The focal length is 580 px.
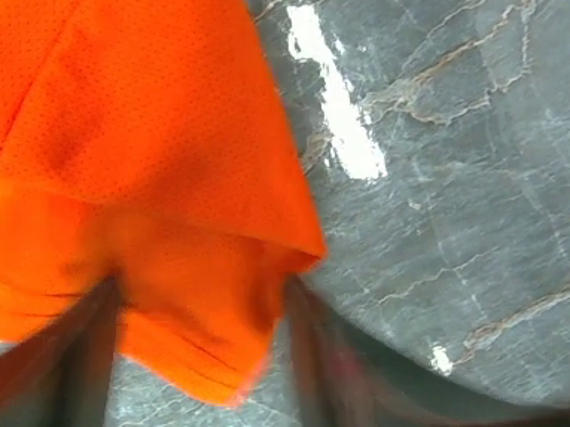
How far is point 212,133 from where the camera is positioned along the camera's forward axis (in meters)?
0.130

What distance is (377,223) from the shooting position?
151 mm

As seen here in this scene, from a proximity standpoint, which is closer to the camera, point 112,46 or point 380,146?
point 112,46

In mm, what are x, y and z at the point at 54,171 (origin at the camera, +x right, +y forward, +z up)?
(-53, 128, 10)

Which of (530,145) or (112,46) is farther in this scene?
(530,145)

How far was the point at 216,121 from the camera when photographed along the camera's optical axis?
0.130m

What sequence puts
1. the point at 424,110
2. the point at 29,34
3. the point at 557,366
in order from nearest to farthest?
the point at 29,34
the point at 424,110
the point at 557,366

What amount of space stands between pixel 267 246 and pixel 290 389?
0.157ft

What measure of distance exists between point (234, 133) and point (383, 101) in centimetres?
3.6

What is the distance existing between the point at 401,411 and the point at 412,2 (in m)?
0.097

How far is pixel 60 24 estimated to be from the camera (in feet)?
0.396

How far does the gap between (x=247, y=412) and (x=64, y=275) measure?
0.219 feet

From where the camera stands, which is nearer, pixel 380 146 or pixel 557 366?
pixel 380 146

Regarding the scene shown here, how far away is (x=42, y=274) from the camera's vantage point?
138 millimetres

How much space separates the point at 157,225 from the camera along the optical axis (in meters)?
0.137

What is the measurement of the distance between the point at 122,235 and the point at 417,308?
8.0 centimetres

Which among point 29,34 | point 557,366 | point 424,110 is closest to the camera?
point 29,34

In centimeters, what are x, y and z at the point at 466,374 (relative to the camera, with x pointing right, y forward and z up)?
(5.0, 17.0, -4.5)

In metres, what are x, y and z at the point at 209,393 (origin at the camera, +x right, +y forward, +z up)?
(-0.021, 0.159, -0.049)

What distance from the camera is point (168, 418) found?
166 millimetres

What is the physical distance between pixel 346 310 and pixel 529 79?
7.2 cm

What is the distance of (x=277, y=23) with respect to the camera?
5.17 inches

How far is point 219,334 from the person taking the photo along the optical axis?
148 millimetres
